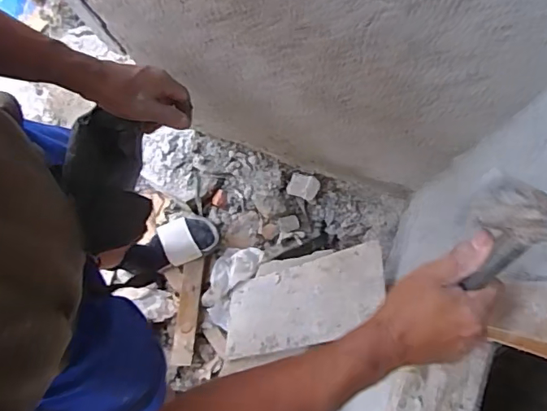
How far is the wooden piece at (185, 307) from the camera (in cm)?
124.0
